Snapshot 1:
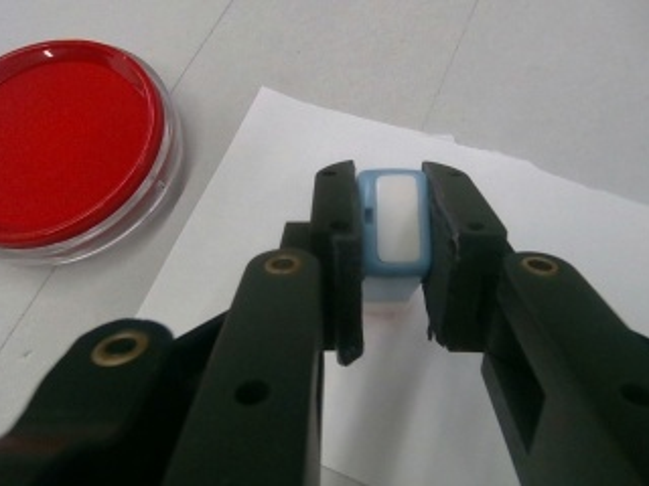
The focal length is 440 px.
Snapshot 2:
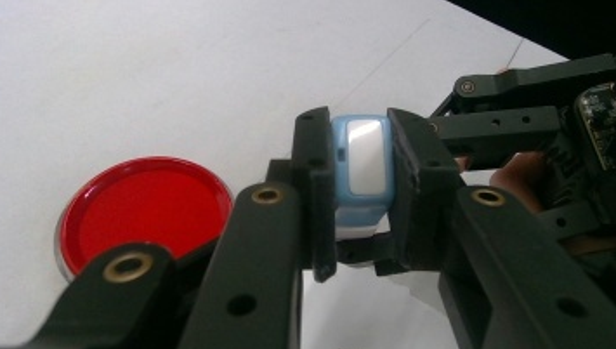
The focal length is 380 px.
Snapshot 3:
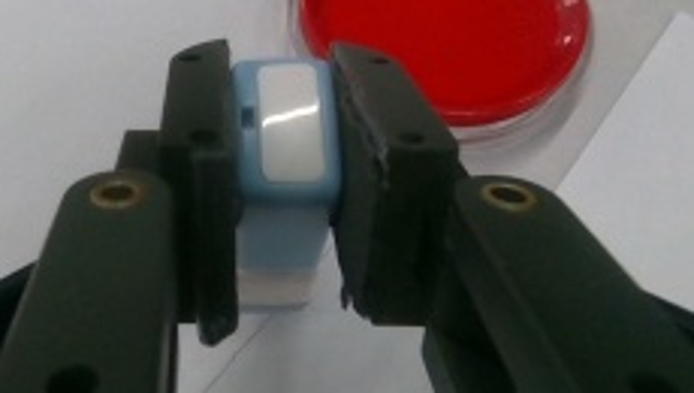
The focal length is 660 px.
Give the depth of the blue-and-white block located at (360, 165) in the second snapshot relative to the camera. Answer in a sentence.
The distance between the lens and the blue-and-white block located at (360, 165) in the second snapshot is 4.0 inches.
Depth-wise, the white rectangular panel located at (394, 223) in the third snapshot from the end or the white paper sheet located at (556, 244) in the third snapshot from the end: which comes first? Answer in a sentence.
In the comparison between the white rectangular panel located at (394, 223) in the third snapshot from the end and the white paper sheet located at (556, 244) in the third snapshot from the end, the closer to the camera is the white rectangular panel.
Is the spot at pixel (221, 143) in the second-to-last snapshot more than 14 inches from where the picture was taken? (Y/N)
N
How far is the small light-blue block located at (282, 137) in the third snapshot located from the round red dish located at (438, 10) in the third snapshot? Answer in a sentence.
The distance of the small light-blue block located at (282, 137) in the third snapshot from the round red dish located at (438, 10) in the third snapshot is about 3.7 inches.
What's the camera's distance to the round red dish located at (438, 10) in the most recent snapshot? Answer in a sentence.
The distance from the camera to the round red dish located at (438, 10) in the most recent snapshot is 7.1 inches.
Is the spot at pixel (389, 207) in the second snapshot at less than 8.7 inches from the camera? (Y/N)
Y
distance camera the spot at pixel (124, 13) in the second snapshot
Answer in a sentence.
The camera sees the spot at pixel (124, 13) in the second snapshot at a depth of 11.6 inches.
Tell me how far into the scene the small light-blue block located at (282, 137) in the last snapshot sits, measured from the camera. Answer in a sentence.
From where the picture was taken, the small light-blue block located at (282, 137) in the last snapshot is about 4.1 inches away.
